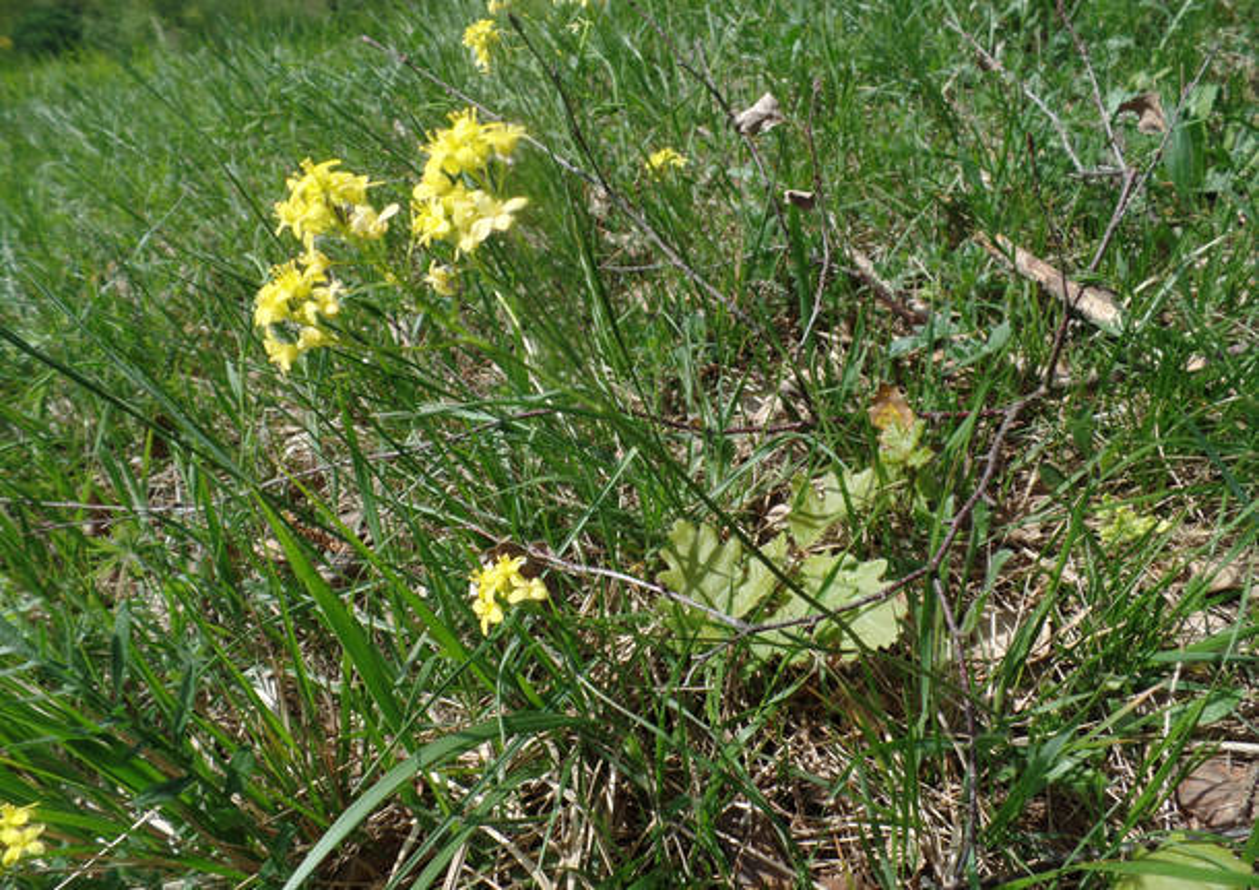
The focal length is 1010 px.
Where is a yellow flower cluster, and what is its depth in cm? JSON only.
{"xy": [310, 271], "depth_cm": 45.7}
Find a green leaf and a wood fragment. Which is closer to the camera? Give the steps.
Green leaf: at (341, 624), depth ≈ 44.8 cm
Wood fragment: at (1057, 283), depth ≈ 62.6 cm
Comparison: 44.8 < 62.6
Closer to the camera: green leaf
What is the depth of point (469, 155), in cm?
44.6
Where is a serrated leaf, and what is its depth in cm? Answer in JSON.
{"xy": [836, 595], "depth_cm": 51.2}
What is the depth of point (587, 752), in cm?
49.6
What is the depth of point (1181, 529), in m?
0.529
